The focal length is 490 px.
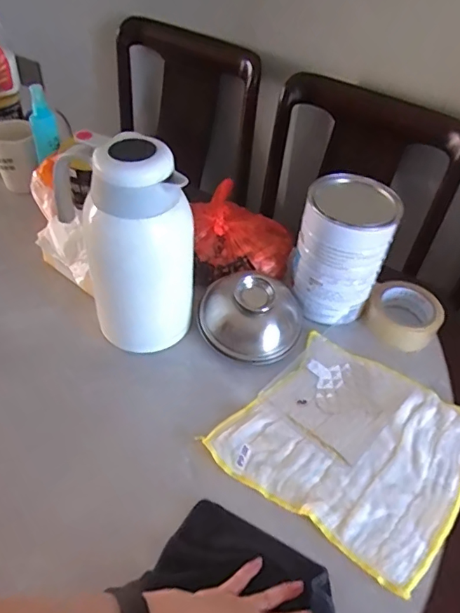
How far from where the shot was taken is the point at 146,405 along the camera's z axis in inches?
24.72

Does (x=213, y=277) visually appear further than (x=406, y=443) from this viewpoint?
Yes

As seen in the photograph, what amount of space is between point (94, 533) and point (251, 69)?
95.0 centimetres

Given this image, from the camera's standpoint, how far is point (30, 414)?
0.61 meters

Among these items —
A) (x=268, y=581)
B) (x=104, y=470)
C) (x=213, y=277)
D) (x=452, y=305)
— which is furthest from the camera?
(x=452, y=305)

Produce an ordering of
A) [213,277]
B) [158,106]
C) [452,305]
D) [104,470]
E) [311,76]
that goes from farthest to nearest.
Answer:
[158,106]
[452,305]
[311,76]
[213,277]
[104,470]

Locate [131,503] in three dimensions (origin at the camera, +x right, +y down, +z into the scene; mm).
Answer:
(-109, 218, 539)

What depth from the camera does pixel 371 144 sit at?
1.03 meters

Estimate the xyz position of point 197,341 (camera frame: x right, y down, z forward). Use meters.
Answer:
(-0.046, 0.050, 0.691)

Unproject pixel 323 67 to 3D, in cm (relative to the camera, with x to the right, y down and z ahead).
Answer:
(20.2, -51.6, 105.0)

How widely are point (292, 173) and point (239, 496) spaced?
0.83 m

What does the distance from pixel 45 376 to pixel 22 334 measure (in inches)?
3.16

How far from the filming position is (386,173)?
1015 millimetres

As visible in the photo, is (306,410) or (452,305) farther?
(452,305)

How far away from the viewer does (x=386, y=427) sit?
61.5 cm

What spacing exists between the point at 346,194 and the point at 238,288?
0.641ft

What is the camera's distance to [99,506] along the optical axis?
1.753 ft

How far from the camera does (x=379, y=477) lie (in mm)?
571

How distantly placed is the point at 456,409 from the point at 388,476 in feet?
0.48

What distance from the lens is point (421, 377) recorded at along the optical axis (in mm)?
691

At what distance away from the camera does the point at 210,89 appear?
1.19m

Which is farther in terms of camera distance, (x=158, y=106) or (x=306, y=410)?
(x=158, y=106)

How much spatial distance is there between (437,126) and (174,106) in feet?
2.16
